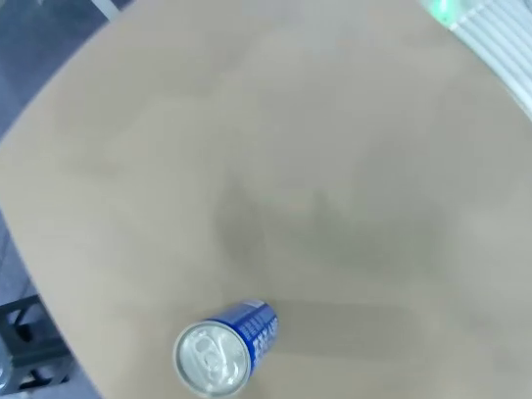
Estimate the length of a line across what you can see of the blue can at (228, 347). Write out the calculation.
Real size ≈ 4.5 cm
Edges: (214, 316), (245, 383)
Apparent size = √((245 - 214)² + (383 - 316)²) = 74 px
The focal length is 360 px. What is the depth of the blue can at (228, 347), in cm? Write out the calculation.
Depth = focal length · real size / apparent size = 360 · 4.5 / 74 = 21.9 cm
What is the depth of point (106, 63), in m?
0.317
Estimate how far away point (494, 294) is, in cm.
33.2
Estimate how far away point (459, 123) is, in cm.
29.6
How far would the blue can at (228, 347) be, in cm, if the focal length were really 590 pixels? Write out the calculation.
Depth = focal length · real size / apparent size = 590 · 4.5 / 74 = 35.9 cm
